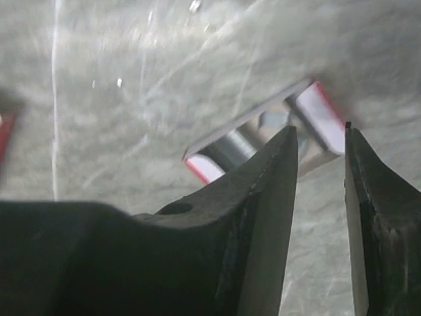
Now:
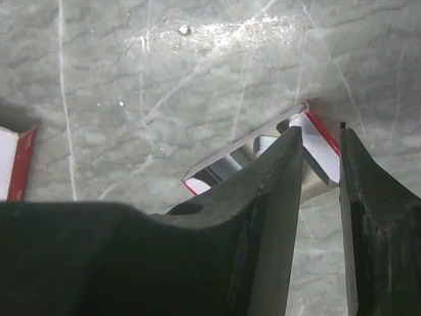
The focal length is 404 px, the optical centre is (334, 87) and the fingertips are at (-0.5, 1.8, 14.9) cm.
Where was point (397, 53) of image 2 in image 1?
[398, 31]
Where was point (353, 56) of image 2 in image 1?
[359, 34]
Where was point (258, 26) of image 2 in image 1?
[270, 3]
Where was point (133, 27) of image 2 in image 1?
[141, 3]
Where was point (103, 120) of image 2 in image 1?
[97, 100]
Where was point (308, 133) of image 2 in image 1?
[312, 107]
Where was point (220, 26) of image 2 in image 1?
[233, 3]
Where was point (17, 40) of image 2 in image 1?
[6, 15]
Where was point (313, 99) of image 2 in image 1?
[318, 74]
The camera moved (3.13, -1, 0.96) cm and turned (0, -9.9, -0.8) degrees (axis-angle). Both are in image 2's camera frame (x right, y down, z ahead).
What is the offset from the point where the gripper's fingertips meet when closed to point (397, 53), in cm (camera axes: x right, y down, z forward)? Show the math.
Same point in image 1: (398, 31)
Lens distortion: small
With the camera's turn undone = (398, 31) rotated by (0, 9.9, 0.8) degrees = (473, 30)
Shift in x = 473 - 397 = 76 px
Pixels from centre = 473 - 334 = 139 px
Depth = (focal length * move right - pixels from centre * move ahead) / shift = (404 * 3.13 - 139 * 0.96) / 76 = (1264.52 - 133.44) / 76 = 1131.08 / 76 = 14.9 cm
Right of the camera = (x - centre x) * depth / focal length = (397 - 334) * 14.9 / 404 = 2.3 cm
Down from the camera = (y - centre y) * depth / focal length = (53 - 87) * 14.9 / 404 = -1.3 cm
Offset = (right, down, depth) - fingertips = (2.3, -1.3, 14.9) - (-0.5, 1.8, 14.9) = (2.8, -3.1, 0.0) cm
Between the fingers? no
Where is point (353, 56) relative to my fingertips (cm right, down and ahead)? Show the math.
Same point in image 1: (359, 34)
Lens distortion: small
With the camera's turn undone = (359, 34) rotated by (0, 9.9, 0.8) degrees = (431, 33)
Shift in x = 431 - 353 = 78 px
Pixels from centre = 431 - 334 = 97 px
Depth = (focal length * move right - pixels from centre * move ahead) / shift = (404 * 3.13 - 97 * 0.96) / 78 = (1264.52 - 93.12) / 78 = 1171.4 / 78 = 15.0 cm
Right of the camera = (x - centre x) * depth / focal length = (353 - 334) * 15.0 / 404 = 0.7 cm
Down from the camera = (y - centre y) * depth / focal length = (56 - 87) * 15.0 / 404 = -1.2 cm
Offset = (right, down, depth) - fingertips = (0.7, -1.2, 15.0) - (-0.5, 1.8, 14.9) = (1.2, -3.0, 0.1) cm
Between the fingers? no
